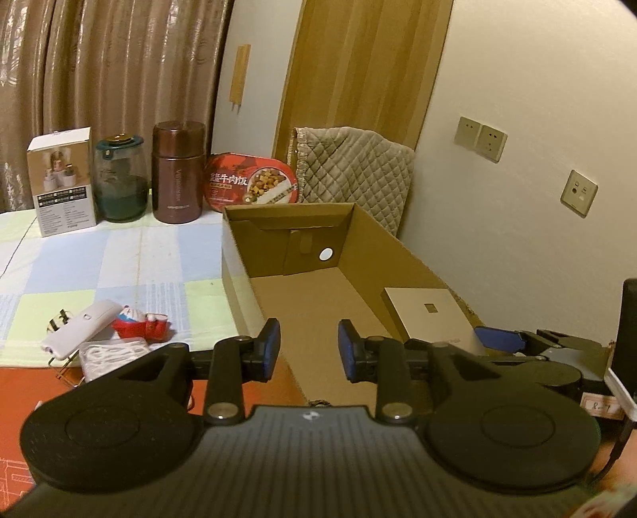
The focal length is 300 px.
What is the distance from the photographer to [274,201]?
62.5 cm

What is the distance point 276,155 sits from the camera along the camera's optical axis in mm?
722

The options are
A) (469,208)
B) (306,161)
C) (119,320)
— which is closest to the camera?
(119,320)

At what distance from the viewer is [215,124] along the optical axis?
1273 millimetres

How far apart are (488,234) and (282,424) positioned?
0.87 metres

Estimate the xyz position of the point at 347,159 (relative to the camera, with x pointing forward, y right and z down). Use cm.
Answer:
(75.7, 9.6, -24.5)

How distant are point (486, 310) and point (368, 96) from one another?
0.71 meters

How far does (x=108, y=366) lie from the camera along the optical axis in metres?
0.25

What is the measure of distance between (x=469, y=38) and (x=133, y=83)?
1.36 metres

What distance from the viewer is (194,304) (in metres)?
0.40

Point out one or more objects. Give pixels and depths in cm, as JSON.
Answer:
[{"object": "open carton", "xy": [235, 259], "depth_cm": 31.7}, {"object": "checked tablecloth", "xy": [119, 259], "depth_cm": 43.2}]

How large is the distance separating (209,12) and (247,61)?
0.57 m

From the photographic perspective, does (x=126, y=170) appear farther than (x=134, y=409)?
Yes

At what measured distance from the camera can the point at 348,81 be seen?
683 millimetres

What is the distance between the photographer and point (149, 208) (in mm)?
585

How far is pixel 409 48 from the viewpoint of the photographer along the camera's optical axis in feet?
2.27

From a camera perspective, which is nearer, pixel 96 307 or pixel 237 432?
pixel 237 432

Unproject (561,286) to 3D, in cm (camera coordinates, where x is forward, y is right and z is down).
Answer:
(55.6, 63.9, 8.6)
